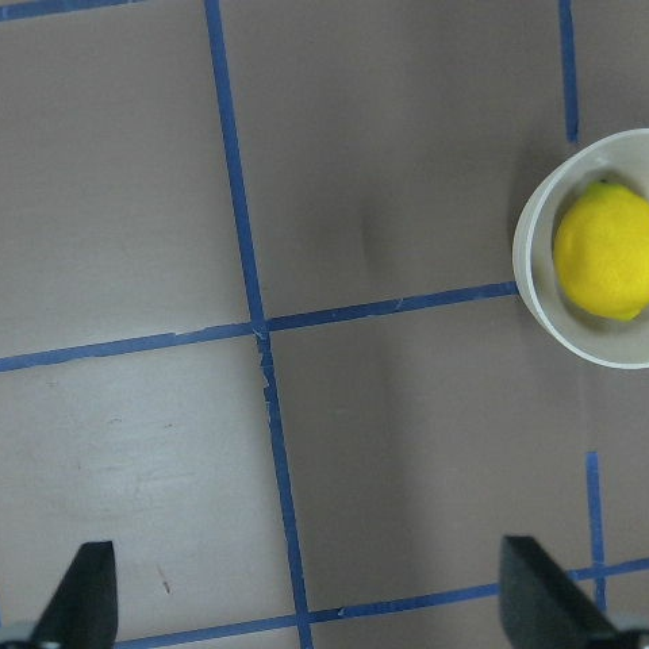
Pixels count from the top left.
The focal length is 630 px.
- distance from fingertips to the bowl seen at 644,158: 39 centimeters.
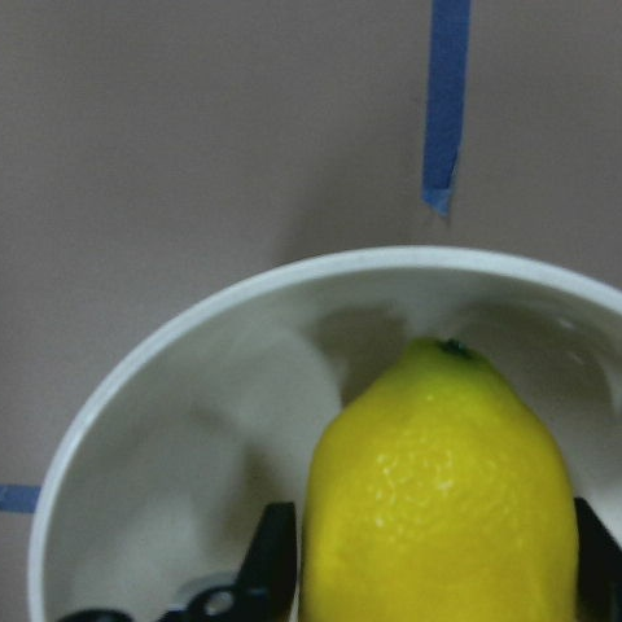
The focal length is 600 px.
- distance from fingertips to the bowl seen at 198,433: 6 centimeters.
